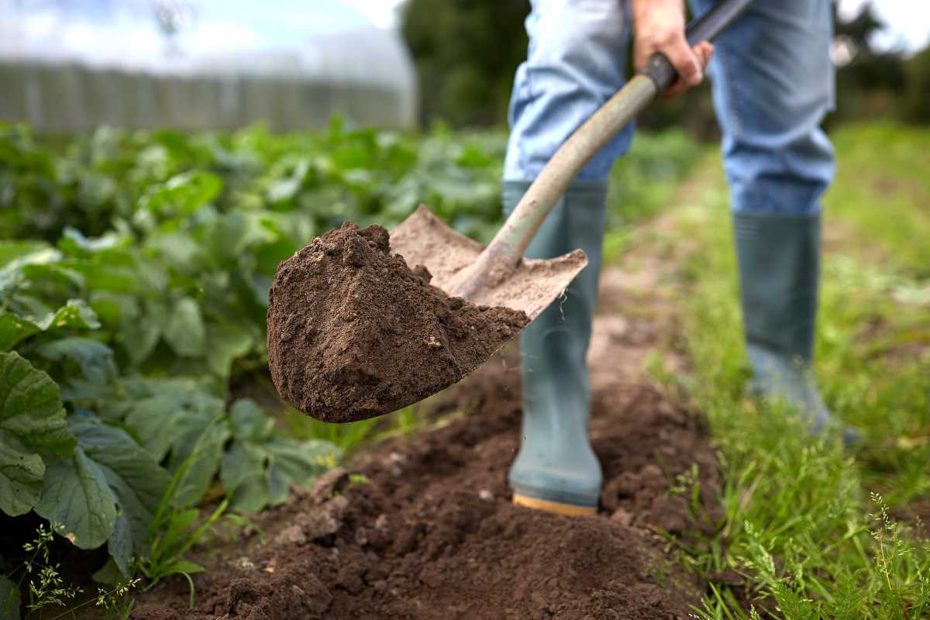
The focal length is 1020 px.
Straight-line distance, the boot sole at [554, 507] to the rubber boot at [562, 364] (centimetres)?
14.6
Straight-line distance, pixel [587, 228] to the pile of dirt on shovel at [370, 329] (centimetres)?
32.0
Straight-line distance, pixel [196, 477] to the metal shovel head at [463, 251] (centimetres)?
36.9
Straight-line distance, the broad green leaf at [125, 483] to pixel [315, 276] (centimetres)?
27.7
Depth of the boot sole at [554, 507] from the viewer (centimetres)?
104.4
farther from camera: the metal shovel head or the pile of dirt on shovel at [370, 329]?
metal shovel head
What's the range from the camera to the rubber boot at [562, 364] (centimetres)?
106.9
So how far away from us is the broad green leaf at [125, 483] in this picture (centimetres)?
96.4
